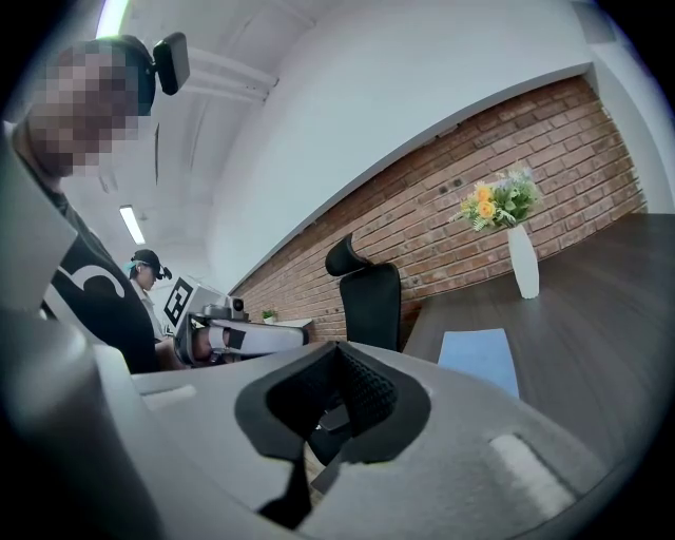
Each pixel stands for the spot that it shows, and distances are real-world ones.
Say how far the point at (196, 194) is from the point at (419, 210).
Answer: 3.15 m.
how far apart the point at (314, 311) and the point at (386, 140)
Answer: 1.24 m.
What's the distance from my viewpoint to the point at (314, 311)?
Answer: 1.30 m.
